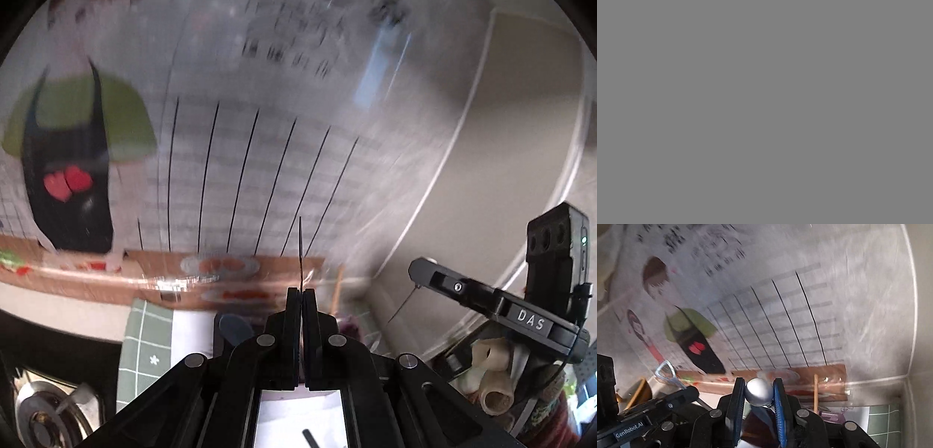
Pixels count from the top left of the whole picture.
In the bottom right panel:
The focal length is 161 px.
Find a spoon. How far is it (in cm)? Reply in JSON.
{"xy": [759, 391], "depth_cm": 11.1}
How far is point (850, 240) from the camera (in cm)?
15.4
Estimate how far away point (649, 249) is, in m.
0.288
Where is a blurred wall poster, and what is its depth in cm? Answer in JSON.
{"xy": [785, 269], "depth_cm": 22.1}
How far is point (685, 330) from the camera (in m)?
0.431
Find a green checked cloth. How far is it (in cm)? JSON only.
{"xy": [884, 422], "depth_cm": 22.1}
